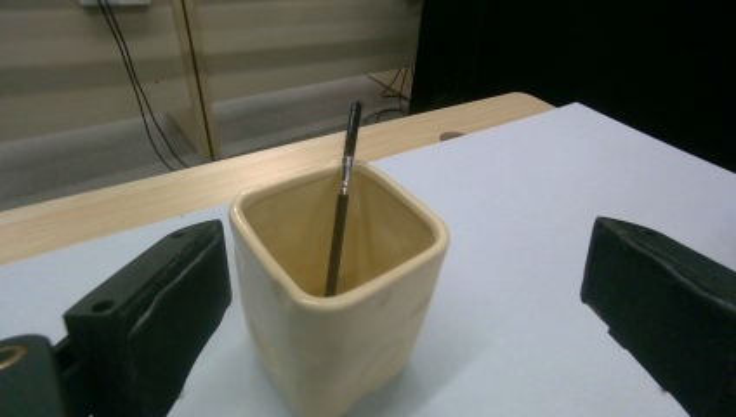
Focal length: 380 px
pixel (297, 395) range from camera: 18.2 cm.
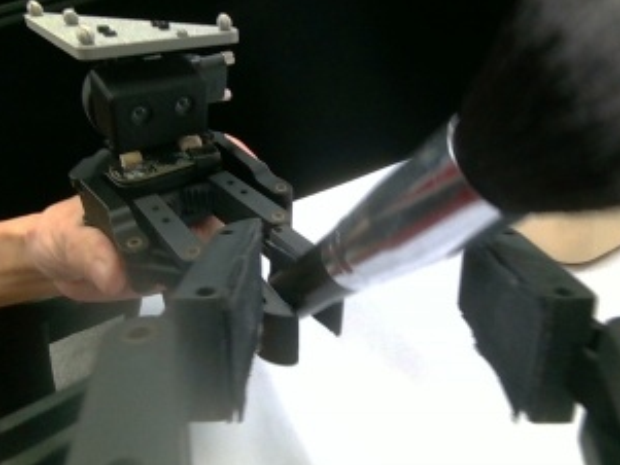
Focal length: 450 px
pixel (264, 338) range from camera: 14.0 cm.
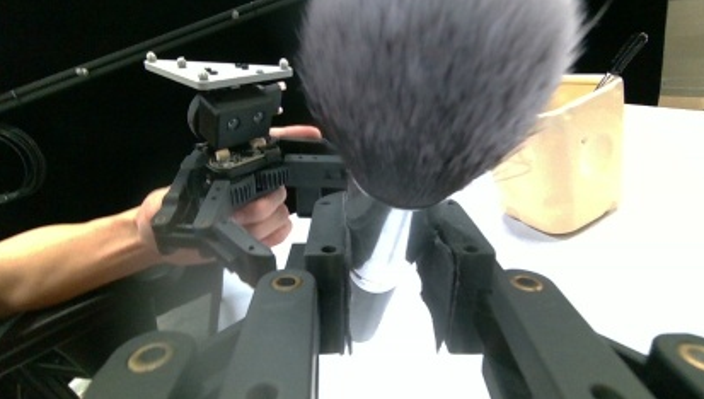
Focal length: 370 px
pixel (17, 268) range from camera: 33.1 cm.
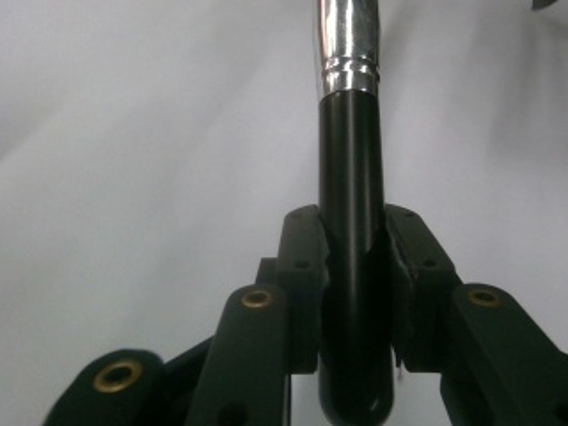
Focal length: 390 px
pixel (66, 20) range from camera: 24.4 cm.
